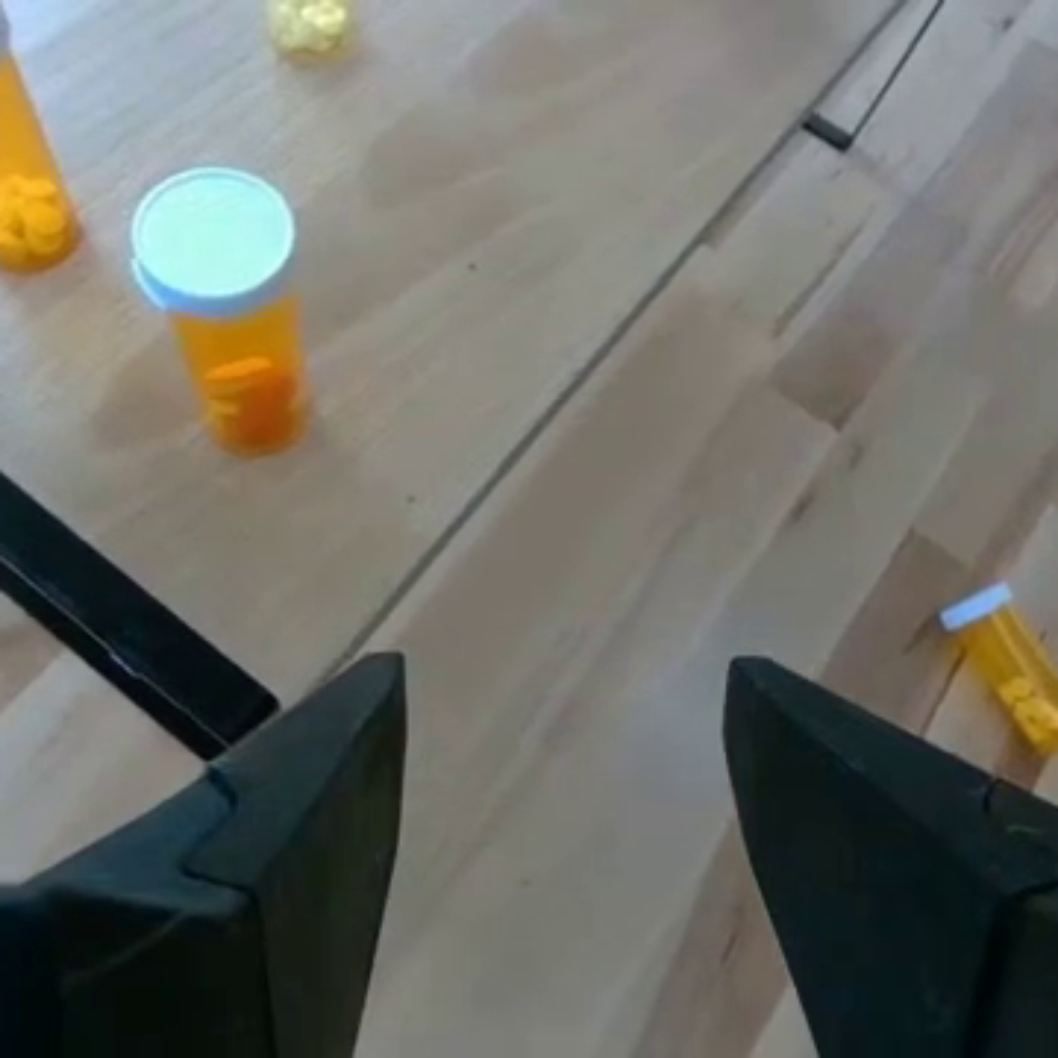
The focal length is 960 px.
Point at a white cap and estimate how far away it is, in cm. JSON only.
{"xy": [213, 221], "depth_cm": 15.5}
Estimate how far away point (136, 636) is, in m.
0.156
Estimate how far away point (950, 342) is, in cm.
42.4
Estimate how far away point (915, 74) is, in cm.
48.7
